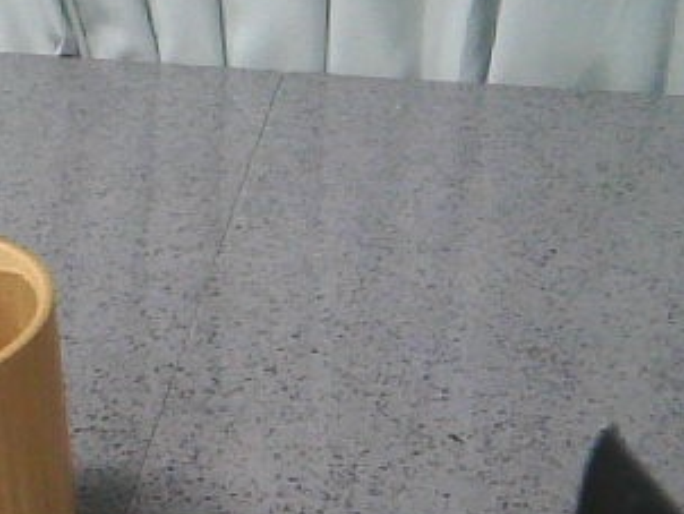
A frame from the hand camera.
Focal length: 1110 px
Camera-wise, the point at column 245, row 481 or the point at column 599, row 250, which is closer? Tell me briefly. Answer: That's the point at column 245, row 481.
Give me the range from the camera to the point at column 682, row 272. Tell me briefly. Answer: The camera is 58.5 centimetres from the point at column 682, row 272.
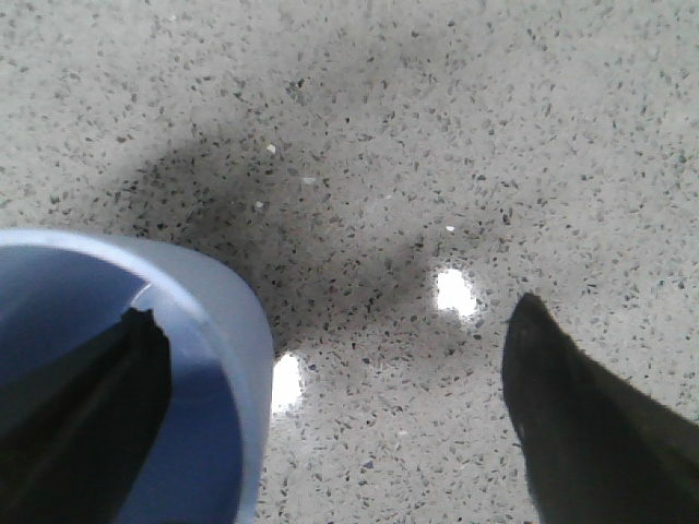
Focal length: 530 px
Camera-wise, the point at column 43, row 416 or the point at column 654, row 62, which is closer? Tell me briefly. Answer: That's the point at column 43, row 416.
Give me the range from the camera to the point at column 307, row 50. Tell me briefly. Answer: The camera is 19.6 centimetres from the point at column 307, row 50.
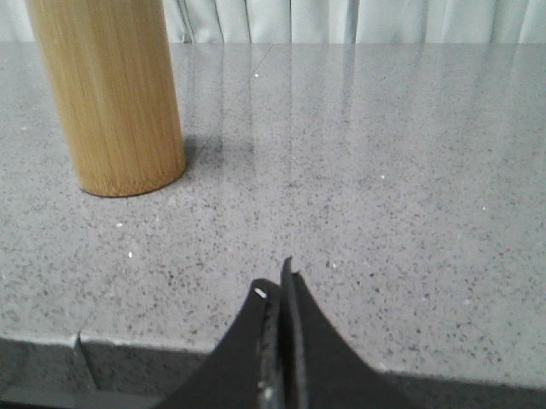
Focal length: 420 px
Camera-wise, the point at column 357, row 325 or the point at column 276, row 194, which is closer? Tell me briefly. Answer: That's the point at column 357, row 325.
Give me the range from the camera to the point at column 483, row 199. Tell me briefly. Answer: The camera is 28.0 centimetres from the point at column 483, row 199.
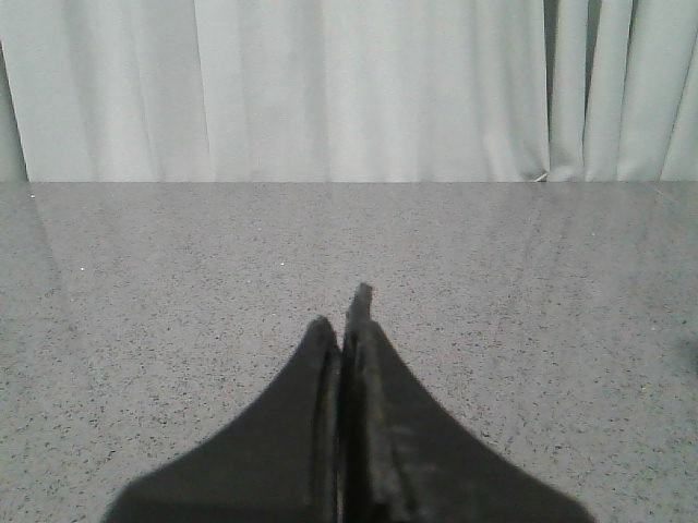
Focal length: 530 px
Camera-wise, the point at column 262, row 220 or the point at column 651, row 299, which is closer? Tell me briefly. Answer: That's the point at column 651, row 299.
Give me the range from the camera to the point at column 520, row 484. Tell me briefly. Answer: The camera is 6.4 centimetres from the point at column 520, row 484.
